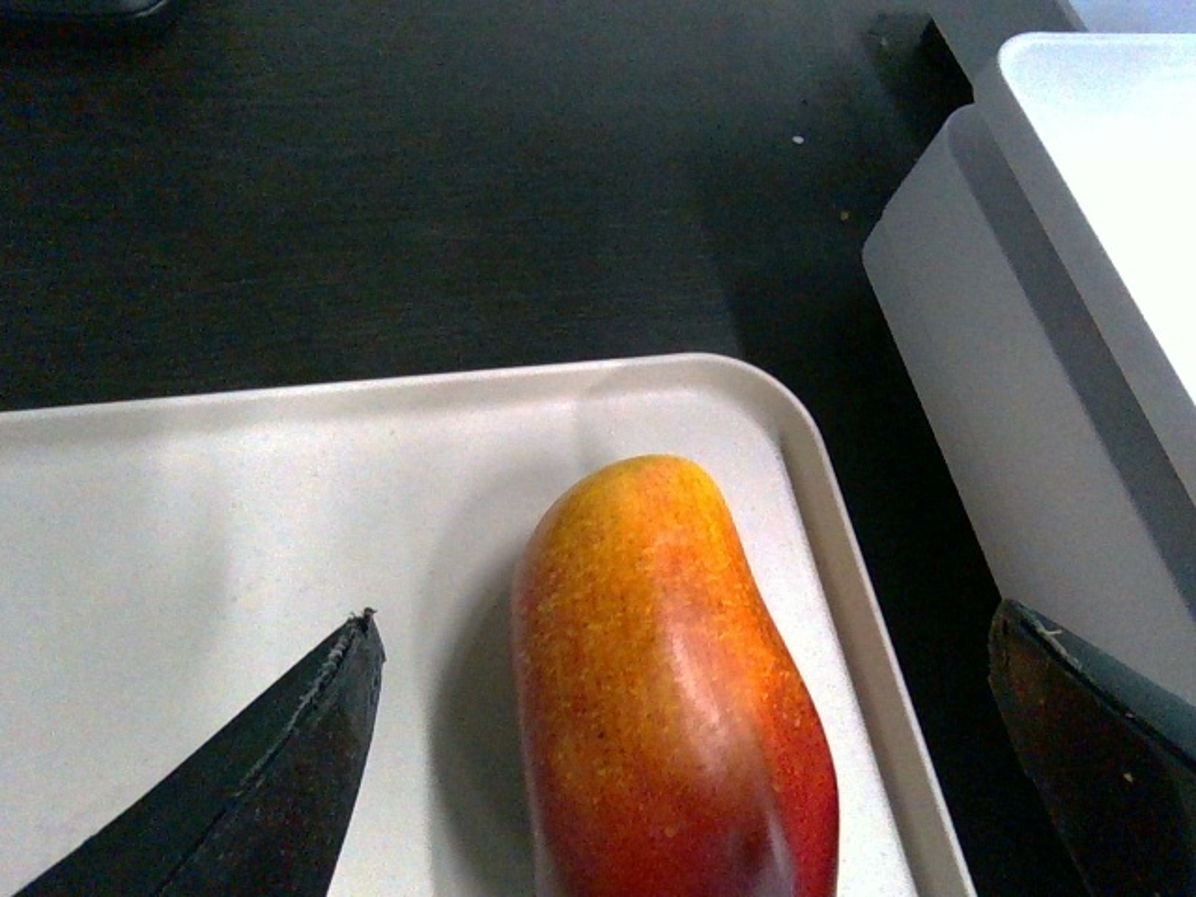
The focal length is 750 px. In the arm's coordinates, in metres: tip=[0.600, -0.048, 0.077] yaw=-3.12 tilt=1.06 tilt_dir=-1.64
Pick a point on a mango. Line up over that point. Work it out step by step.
Mango: at (664, 683)
Where the gripper would land: (647, 689)
Gap right in the picture ~ 0.003 m
Gap up in the picture ~ 0.001 m
Picture right, in the arm's axes = (cos(yaw), sin(yaw)) = (cos(-3.12), sin(-3.12)) = (-1.000, -0.022)
Picture up, in the arm's axes = (-sin(yaw), cos(yaw)) = (0.022, -1.000)
Move = gap right * picture right + gap up * picture up = 0.003 * (-1.000, -0.022) + 0.001 * (0.022, -1.000) = (-0.003, -0.001) m
Target = tip + move = (0.600, -0.048) + (-0.003, -0.001) = (0.597, -0.049) m
Distance to move = sqrt((-0.003)**2 + (-0.001)**2) = 0.003 m
Lined up before moving (within 0.02 m)? 0.003 < 0.02, so yes
